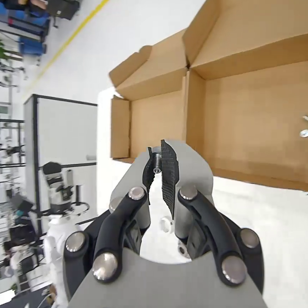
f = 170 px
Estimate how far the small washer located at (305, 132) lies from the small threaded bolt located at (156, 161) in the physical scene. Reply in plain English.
I'd say 0.27m.
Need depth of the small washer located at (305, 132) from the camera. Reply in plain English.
The depth is 0.24m.
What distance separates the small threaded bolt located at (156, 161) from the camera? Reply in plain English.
0.12m from the camera.
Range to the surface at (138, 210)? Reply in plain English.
Maybe 0.08m.
